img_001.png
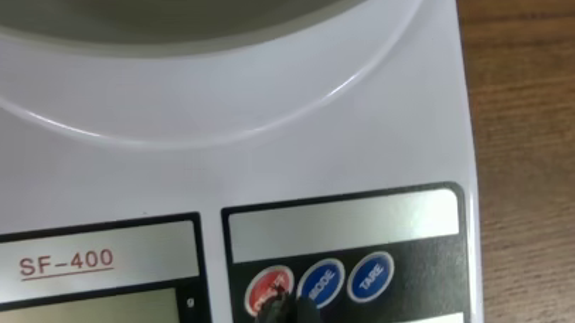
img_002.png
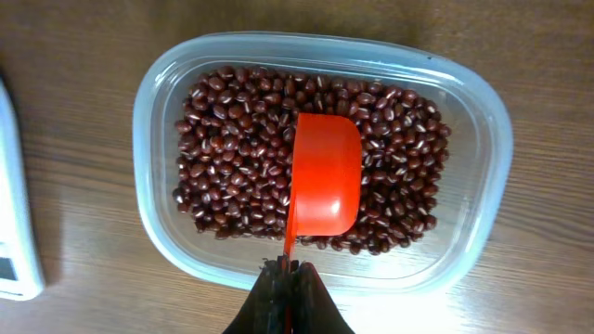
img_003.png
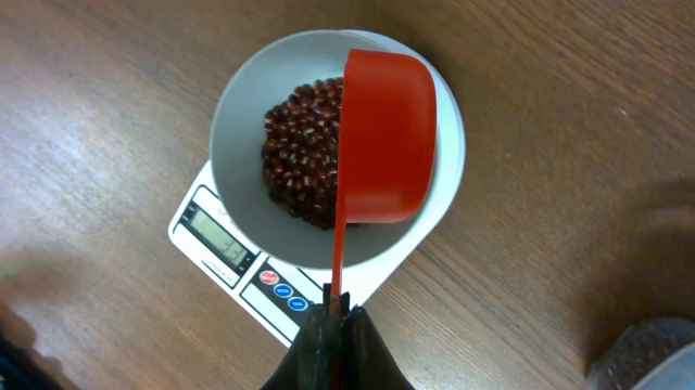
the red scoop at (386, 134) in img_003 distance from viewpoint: 10 cm.
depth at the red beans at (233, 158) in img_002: 15 cm.
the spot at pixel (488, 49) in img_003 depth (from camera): 23 cm.
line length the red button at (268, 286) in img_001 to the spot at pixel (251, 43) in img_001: 8 cm.
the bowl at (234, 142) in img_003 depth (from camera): 20 cm.
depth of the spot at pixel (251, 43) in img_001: 6 cm.
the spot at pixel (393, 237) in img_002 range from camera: 16 cm.
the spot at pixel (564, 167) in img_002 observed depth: 19 cm.
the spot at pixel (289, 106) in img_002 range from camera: 15 cm.
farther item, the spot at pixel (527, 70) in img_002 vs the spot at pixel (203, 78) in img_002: The spot at pixel (527, 70) in img_002.
